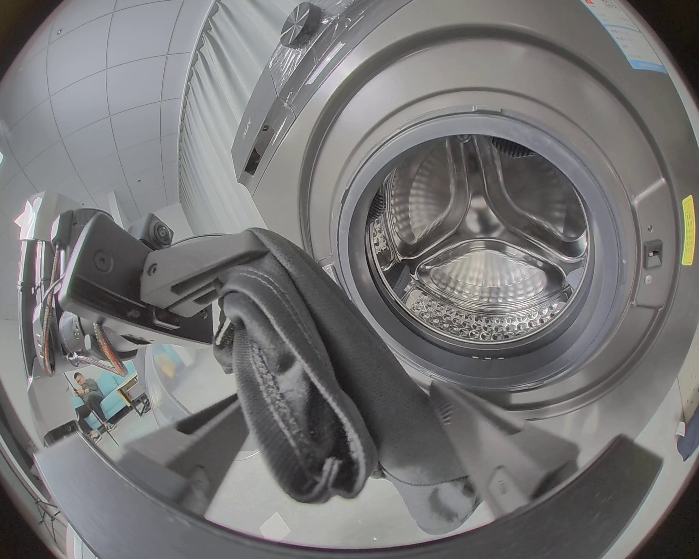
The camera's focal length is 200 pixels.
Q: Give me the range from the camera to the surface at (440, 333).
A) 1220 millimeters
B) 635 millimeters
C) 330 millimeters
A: C)
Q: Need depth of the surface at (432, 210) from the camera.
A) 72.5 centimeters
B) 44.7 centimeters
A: B)
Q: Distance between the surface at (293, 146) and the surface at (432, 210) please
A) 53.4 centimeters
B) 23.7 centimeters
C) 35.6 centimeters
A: C)
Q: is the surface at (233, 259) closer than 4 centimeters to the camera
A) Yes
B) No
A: B)
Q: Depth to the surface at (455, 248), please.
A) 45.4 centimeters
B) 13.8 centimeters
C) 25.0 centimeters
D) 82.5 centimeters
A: A)
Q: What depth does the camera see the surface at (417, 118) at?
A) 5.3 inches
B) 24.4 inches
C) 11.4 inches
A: A)
